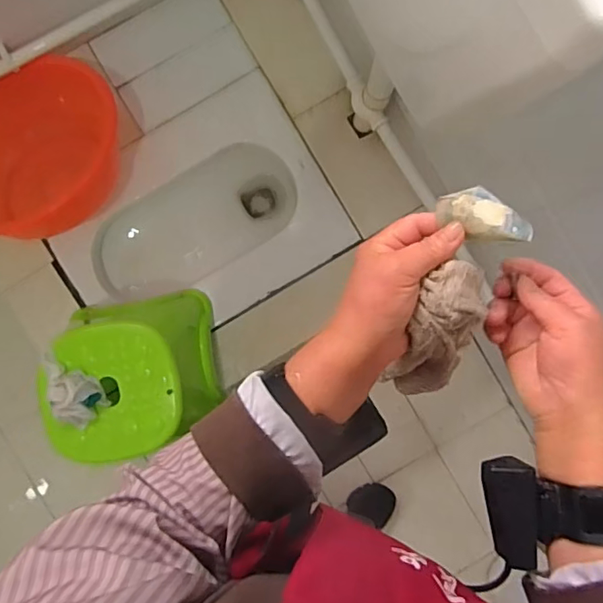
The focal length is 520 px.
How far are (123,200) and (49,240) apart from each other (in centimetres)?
17.5

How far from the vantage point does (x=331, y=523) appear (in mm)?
339

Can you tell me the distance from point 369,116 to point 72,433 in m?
0.787

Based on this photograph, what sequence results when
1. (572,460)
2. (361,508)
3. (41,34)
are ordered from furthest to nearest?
(361,508) → (41,34) → (572,460)

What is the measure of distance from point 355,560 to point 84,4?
1167 mm

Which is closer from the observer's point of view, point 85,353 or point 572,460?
point 572,460

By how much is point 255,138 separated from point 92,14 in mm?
412

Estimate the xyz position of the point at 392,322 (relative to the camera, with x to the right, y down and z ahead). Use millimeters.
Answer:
(60, 14, 344)

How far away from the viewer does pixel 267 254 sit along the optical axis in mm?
1183

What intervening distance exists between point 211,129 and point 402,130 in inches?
16.54

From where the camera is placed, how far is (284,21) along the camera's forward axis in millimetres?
1111

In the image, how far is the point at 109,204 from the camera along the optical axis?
1129 millimetres

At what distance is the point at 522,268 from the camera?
39.6 centimetres

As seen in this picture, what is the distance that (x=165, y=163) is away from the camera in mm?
1148

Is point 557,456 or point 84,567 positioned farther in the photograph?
point 557,456

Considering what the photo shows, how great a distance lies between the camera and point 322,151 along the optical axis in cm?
114.7

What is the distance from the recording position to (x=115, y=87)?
44.78 inches

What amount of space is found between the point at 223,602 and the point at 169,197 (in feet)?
3.363

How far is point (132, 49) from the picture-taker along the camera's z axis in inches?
45.56

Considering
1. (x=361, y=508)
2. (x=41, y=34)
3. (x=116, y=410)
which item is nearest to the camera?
(x=116, y=410)

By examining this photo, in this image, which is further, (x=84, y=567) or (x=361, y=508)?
(x=361, y=508)

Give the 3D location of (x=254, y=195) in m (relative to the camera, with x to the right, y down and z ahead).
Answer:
(-0.120, -0.273, 1.341)

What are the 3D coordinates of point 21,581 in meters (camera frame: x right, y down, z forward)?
(-0.141, 0.141, 0.262)
